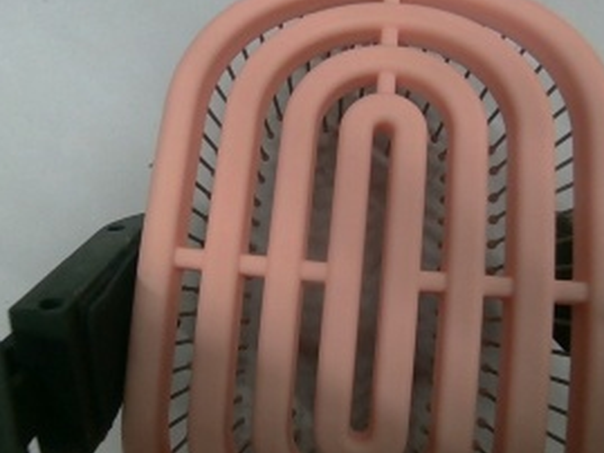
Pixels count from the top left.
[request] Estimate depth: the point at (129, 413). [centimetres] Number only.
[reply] 7.0
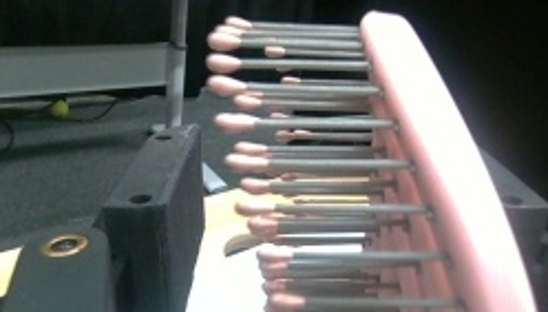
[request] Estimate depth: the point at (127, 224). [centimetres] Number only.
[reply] 7.7
